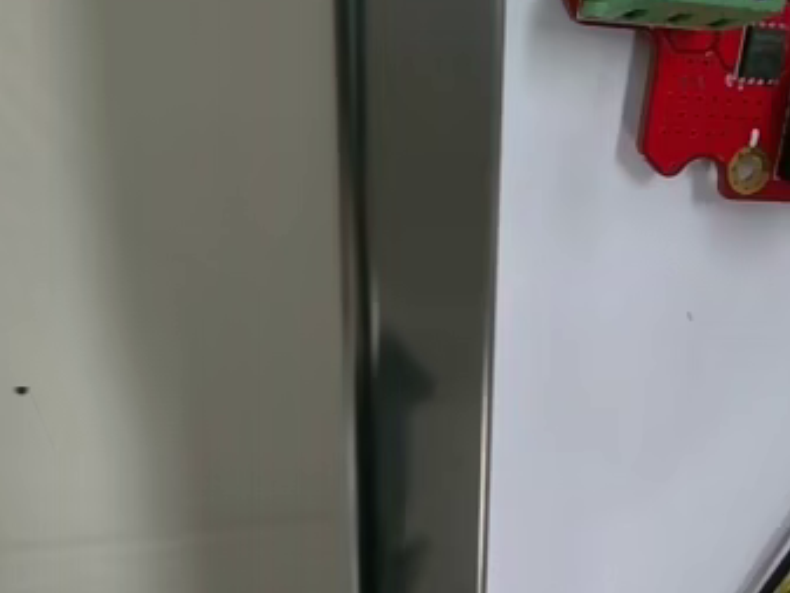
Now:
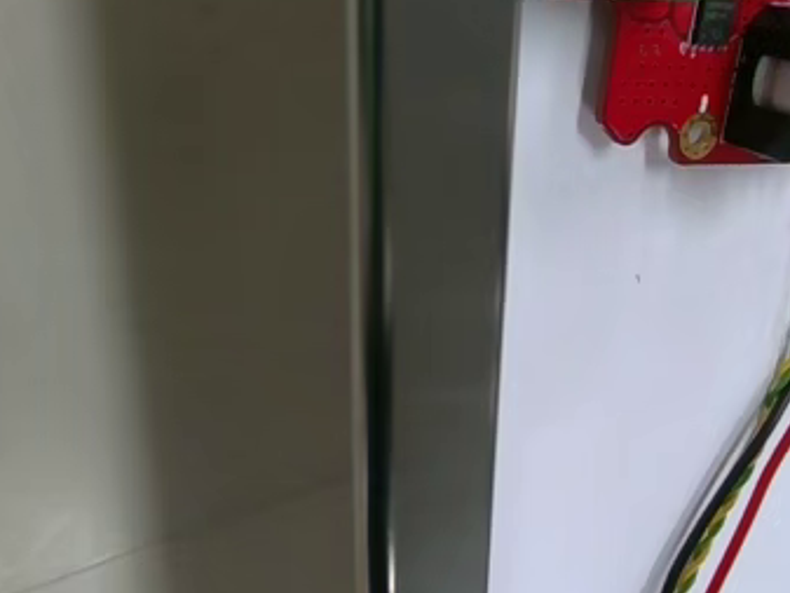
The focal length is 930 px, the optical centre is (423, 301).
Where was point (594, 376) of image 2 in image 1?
out of view
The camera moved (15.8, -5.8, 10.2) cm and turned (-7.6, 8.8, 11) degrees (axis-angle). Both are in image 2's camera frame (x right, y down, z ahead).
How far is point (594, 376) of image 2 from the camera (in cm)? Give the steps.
In image 1: out of view, so can't triangulate
Estimated depth ≈ 16.4 cm
